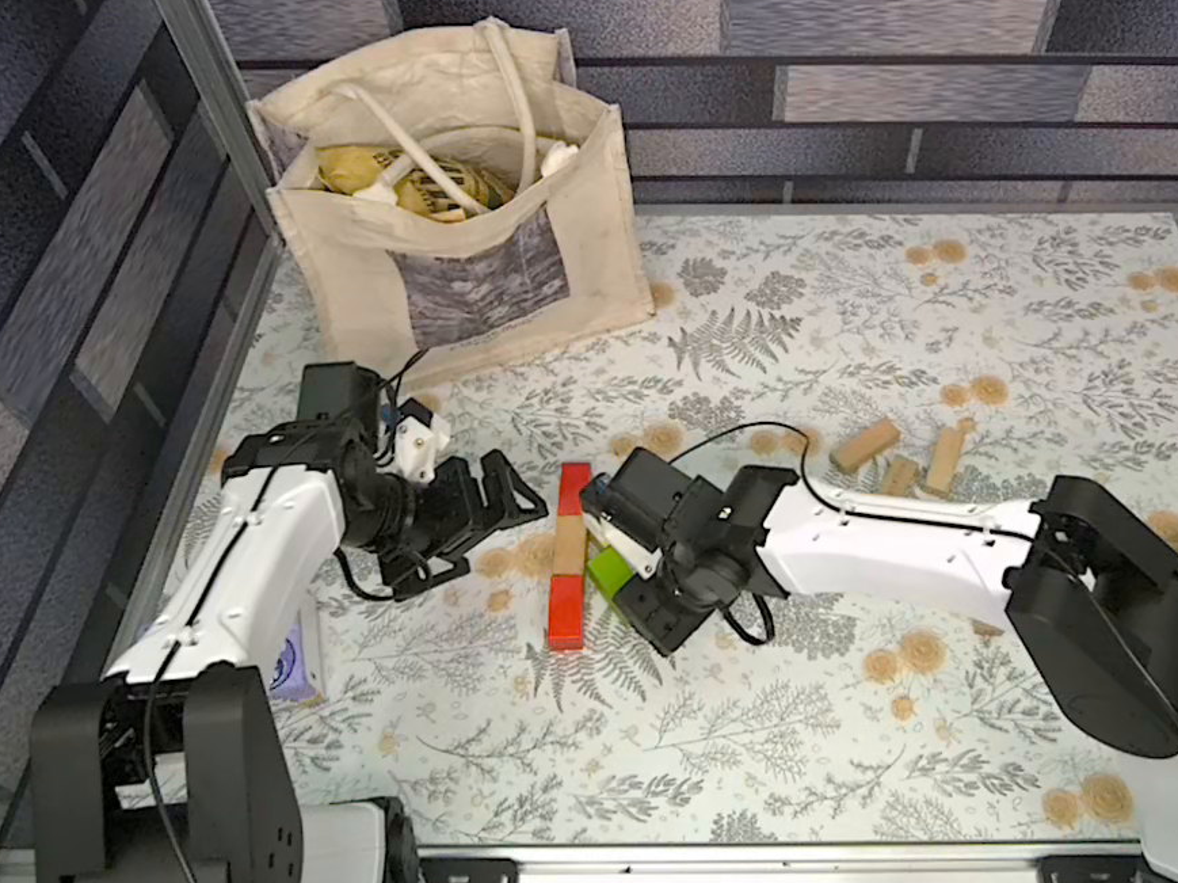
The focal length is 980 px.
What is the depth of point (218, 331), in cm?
115.0
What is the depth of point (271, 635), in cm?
51.2
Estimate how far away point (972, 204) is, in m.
1.282
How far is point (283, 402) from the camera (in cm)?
105.8
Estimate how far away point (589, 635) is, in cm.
89.9
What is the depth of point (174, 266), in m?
1.039
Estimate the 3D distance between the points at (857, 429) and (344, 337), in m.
0.535
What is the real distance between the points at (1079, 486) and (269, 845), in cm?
43.4
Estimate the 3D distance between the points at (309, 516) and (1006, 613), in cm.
39.5
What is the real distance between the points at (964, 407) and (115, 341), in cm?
85.4
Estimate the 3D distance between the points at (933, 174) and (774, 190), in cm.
20.1
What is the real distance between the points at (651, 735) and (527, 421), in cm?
34.8
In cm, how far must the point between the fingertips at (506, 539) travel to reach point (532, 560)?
9.5
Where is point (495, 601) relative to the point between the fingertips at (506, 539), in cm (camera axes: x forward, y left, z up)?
6.0, 2.2, -7.3
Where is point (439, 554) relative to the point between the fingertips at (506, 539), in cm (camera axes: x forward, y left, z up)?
-9.2, 3.3, 1.1
